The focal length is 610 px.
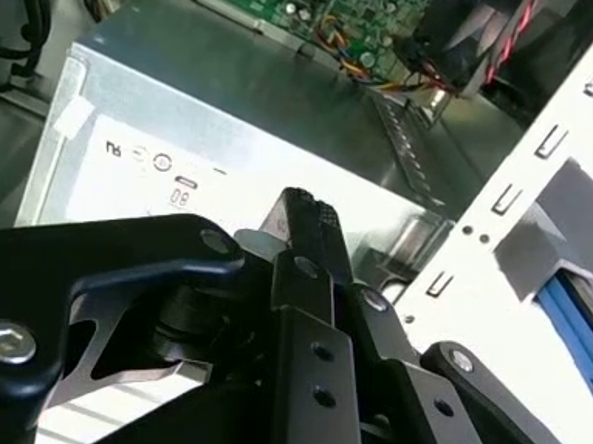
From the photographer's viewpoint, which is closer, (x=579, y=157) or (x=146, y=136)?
(x=146, y=136)

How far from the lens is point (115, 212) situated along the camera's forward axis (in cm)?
21.9

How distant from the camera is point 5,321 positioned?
0.074m

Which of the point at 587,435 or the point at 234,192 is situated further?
the point at 587,435

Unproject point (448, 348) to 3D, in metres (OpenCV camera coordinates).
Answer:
(0.030, 0.025, 0.120)

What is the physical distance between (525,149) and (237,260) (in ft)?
0.388

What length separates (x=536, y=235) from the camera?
0.394 m

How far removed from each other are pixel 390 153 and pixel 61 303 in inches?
7.76

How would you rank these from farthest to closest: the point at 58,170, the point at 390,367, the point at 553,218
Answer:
the point at 553,218 → the point at 58,170 → the point at 390,367

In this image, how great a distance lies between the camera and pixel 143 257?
99 millimetres

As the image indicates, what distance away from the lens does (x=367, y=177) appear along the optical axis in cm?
22.0

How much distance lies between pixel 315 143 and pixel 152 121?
5.8 centimetres

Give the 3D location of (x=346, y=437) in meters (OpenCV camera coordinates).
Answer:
(0.006, 0.027, 0.077)

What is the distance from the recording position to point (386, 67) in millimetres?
337

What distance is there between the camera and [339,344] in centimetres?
9.8

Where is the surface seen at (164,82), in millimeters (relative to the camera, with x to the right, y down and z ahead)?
(-43, -45, 200)

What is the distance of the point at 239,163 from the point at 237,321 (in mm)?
106

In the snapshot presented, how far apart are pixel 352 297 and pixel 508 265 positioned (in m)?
0.306

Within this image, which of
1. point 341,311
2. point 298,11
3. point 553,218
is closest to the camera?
point 341,311

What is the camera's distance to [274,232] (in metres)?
0.151

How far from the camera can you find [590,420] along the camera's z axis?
49.1 centimetres

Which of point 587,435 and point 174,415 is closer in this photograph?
point 174,415

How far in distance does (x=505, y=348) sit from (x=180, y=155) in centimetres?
33.3
